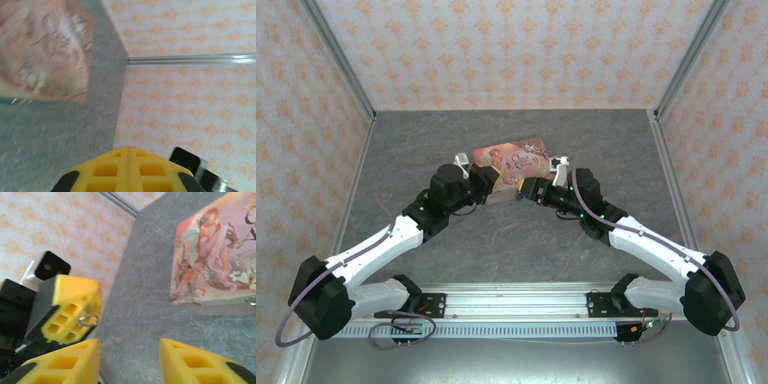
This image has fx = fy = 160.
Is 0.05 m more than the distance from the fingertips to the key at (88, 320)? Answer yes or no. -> no
